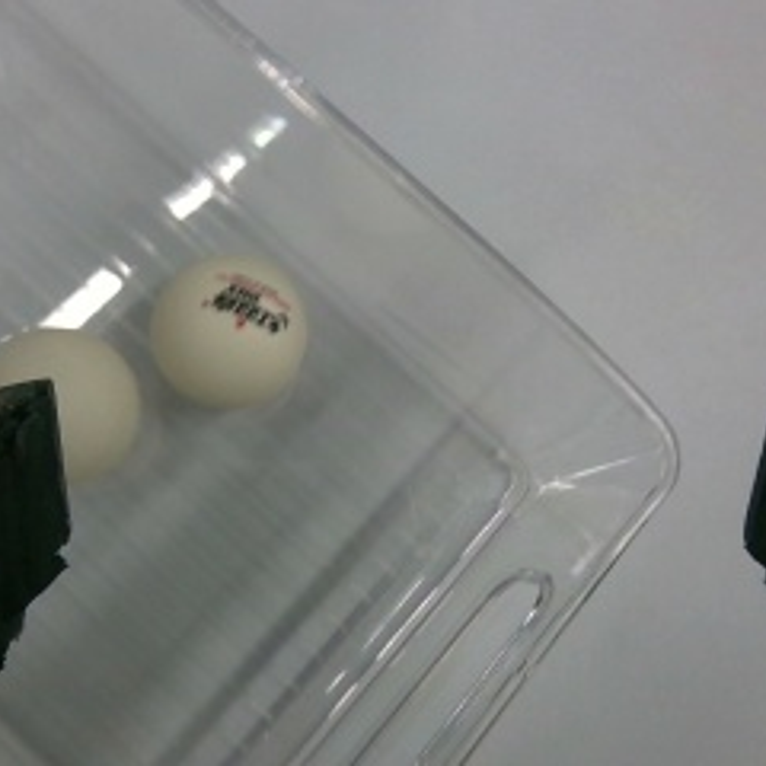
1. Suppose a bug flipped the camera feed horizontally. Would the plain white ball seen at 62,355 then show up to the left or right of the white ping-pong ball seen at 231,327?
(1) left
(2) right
(2) right
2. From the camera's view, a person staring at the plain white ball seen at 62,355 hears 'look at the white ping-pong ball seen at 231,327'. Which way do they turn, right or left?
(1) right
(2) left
(1) right
